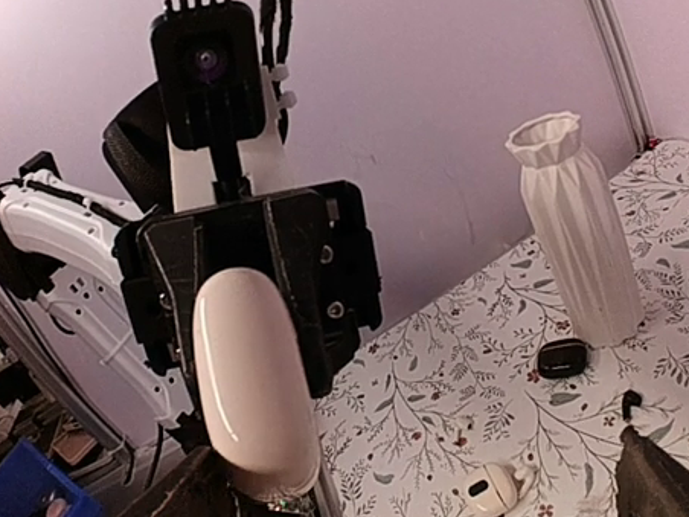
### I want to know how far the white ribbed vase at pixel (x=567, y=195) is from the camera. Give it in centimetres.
43.2 cm

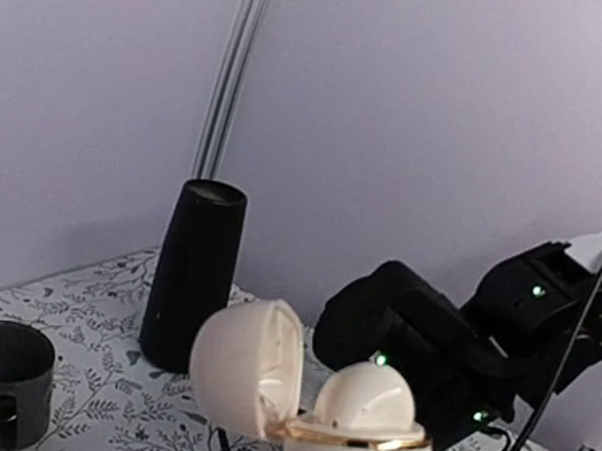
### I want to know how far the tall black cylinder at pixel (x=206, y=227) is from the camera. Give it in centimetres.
55.2 cm

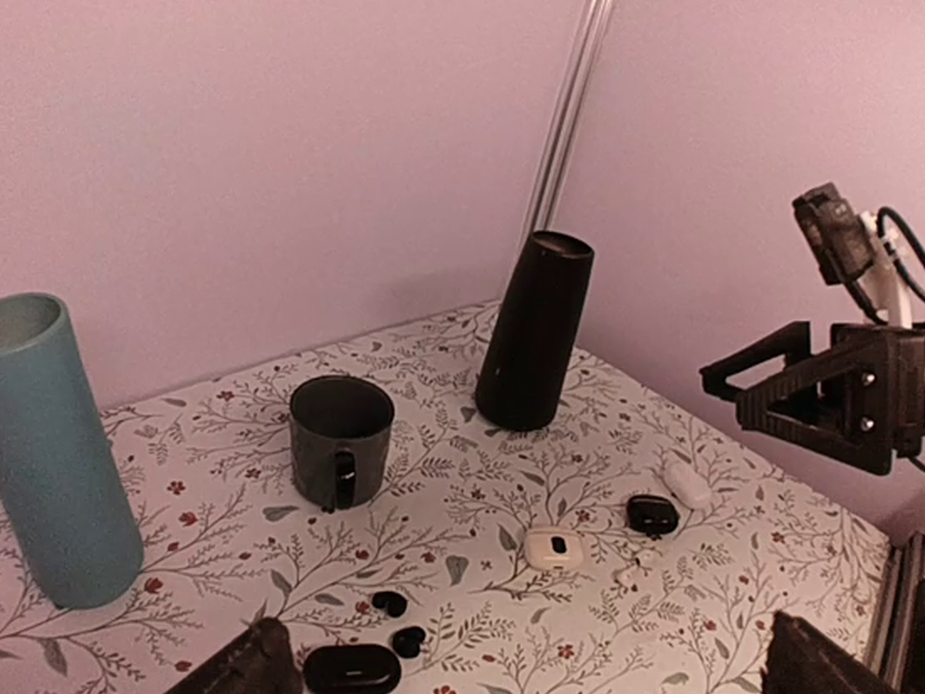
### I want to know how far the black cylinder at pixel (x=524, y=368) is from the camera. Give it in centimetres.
60.5 cm

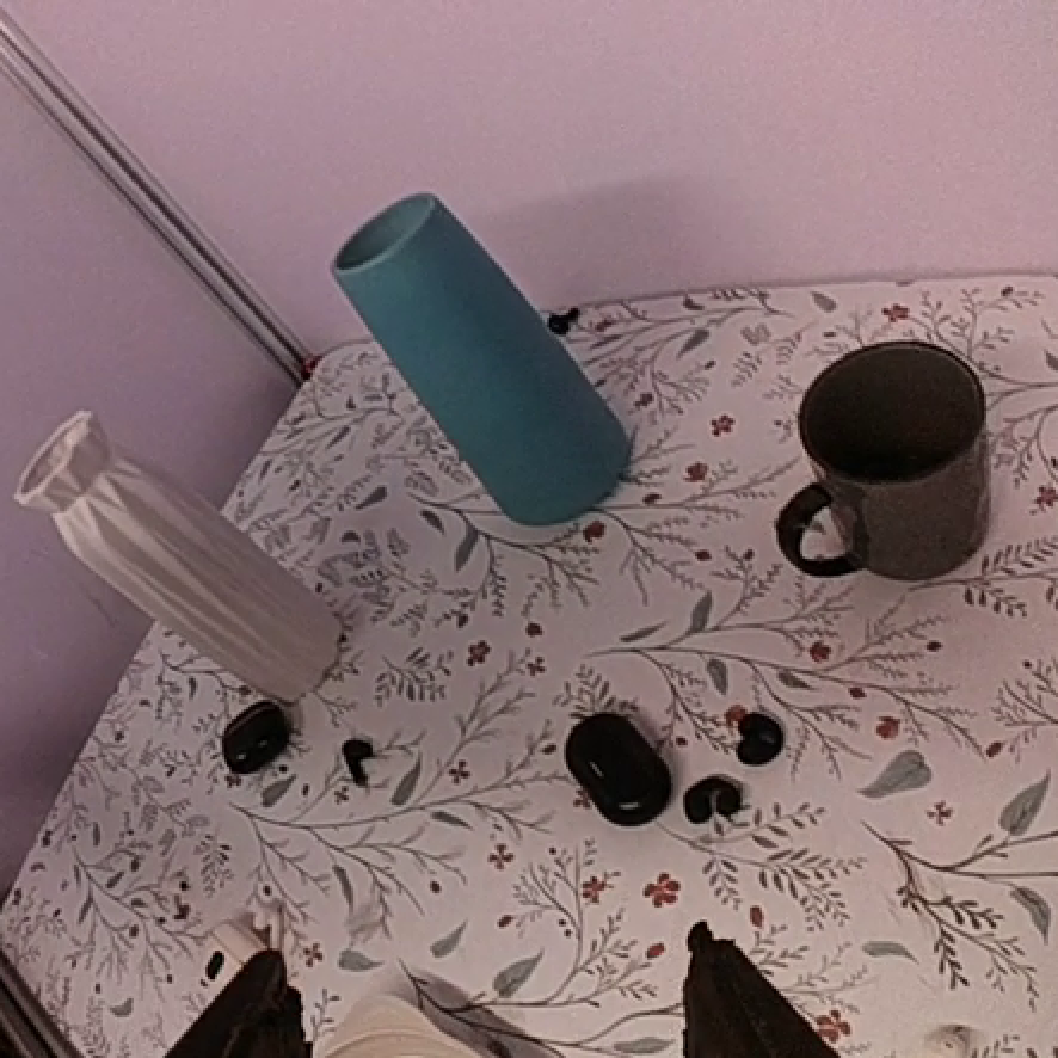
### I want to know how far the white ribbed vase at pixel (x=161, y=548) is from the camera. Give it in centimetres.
45.9 cm

